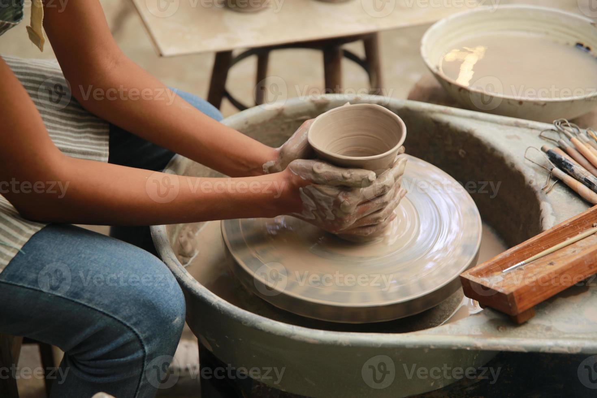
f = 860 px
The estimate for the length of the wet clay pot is 11.0 centimetres.
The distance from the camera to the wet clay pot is 99.4 centimetres.
